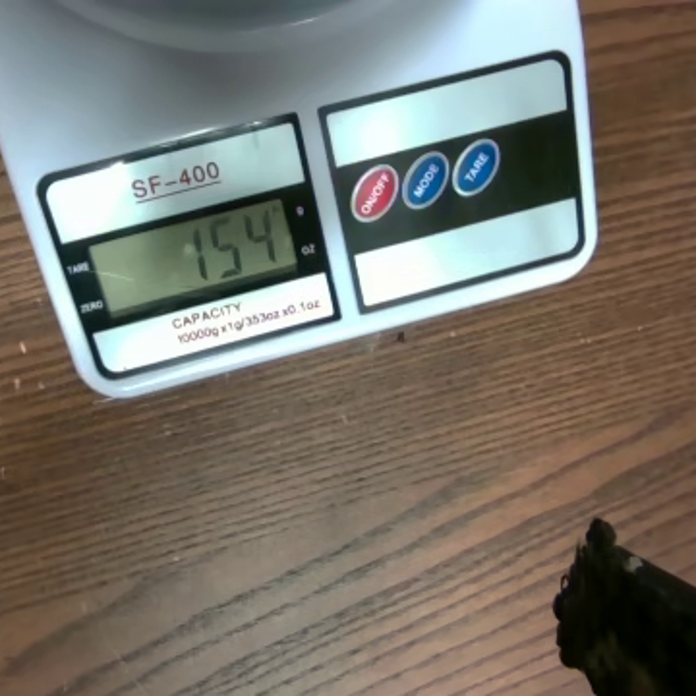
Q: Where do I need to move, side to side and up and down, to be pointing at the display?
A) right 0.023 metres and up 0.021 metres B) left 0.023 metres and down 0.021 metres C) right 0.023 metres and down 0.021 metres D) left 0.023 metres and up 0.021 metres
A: D) left 0.023 metres and up 0.021 metres
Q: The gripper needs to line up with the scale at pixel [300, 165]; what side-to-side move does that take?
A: right 0.005 metres
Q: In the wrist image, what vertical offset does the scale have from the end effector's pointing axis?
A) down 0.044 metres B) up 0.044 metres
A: B) up 0.044 metres
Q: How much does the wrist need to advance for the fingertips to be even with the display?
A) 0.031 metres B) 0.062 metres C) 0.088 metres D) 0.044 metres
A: C) 0.088 metres
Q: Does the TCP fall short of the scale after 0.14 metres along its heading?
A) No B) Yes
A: A) No
